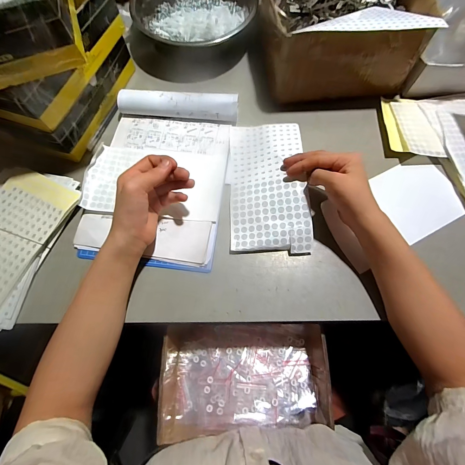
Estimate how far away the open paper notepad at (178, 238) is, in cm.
44.3
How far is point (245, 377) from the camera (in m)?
0.380
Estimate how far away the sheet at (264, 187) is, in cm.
43.3
